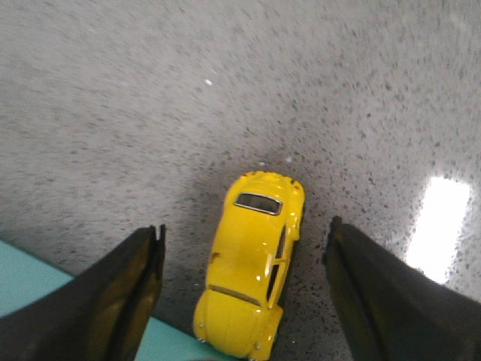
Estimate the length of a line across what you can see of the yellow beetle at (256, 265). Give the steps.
Actual span ~ 4.1 cm
Endpoints: (210, 253), (286, 273)
Apparent span = sqrt((286 - 210)**2 + (273 - 253)**2) = 79 px
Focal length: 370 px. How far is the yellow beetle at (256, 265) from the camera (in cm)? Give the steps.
Distance = focal length * actual span / apparent span = 370 * 4.1 / 79 = 19.2 cm
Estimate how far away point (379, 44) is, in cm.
23.6
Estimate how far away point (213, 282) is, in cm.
18.6
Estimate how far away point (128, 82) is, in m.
0.29
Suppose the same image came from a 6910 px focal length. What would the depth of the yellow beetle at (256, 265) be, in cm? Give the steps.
Distance = focal length * actual span / apparent span = 6910 * 4.1 / 79 = 358.6 cm
